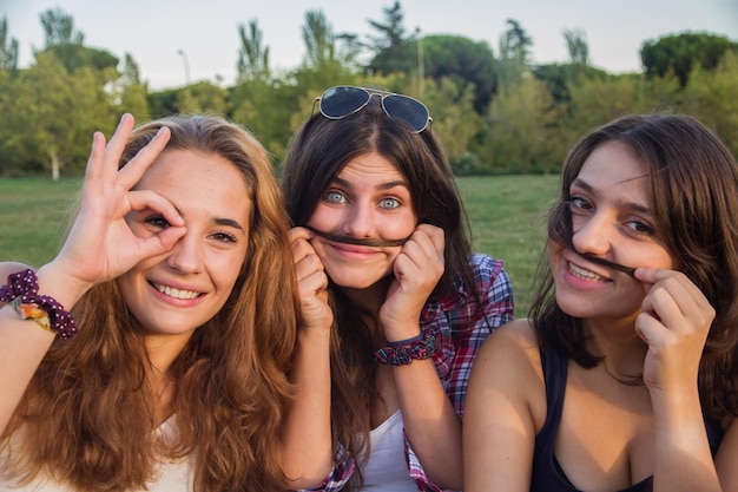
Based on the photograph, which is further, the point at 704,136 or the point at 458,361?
the point at 458,361

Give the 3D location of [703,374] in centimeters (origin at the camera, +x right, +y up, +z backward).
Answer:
(124, -48, -246)

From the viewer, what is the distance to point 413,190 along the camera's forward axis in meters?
2.96

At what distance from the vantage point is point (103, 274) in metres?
2.12

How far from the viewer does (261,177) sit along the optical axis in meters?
2.75

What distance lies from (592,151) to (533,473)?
49.9 inches

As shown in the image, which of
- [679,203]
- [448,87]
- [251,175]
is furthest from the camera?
[448,87]

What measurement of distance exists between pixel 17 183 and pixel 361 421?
40.7 m

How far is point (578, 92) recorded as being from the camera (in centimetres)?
4456

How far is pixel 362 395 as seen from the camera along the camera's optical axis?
2.96 meters

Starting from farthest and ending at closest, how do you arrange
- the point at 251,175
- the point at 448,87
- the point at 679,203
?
the point at 448,87
the point at 251,175
the point at 679,203

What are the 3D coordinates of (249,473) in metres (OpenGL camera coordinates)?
(-0.48, -0.92, -2.68)

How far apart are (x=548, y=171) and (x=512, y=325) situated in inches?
1643

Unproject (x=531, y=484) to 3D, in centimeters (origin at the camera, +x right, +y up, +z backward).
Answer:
(62, -92, -255)

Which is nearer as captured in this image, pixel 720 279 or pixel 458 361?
pixel 720 279

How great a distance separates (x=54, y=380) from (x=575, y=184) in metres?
2.08

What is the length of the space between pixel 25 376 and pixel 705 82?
43.6 metres

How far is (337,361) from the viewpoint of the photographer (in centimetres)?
296

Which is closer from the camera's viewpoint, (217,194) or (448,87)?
(217,194)

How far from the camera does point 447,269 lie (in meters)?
3.20

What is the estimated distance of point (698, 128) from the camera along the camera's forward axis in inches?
96.5

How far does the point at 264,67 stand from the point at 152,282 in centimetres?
4665

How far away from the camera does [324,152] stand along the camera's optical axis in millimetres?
2934
